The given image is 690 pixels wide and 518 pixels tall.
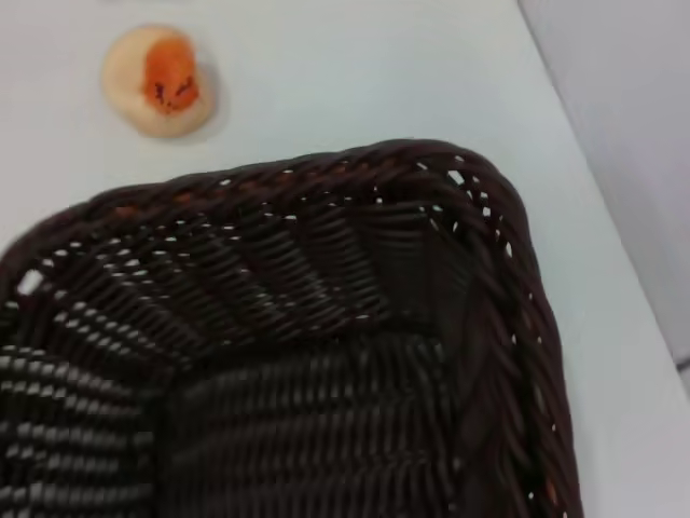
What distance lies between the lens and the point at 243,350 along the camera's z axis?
352mm

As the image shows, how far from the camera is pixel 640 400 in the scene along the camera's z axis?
1.083 ft

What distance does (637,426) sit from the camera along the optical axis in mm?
325

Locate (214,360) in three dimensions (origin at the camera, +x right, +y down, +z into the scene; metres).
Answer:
(-0.075, 0.054, 0.354)

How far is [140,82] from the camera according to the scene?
357 millimetres

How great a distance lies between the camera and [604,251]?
1.171ft

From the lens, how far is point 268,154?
37.6cm

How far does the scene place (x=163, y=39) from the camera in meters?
0.356

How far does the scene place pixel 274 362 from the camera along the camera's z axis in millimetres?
348

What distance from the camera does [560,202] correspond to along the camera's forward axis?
366mm

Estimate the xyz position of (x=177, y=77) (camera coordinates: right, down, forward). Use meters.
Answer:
(-0.095, -0.100, 0.358)
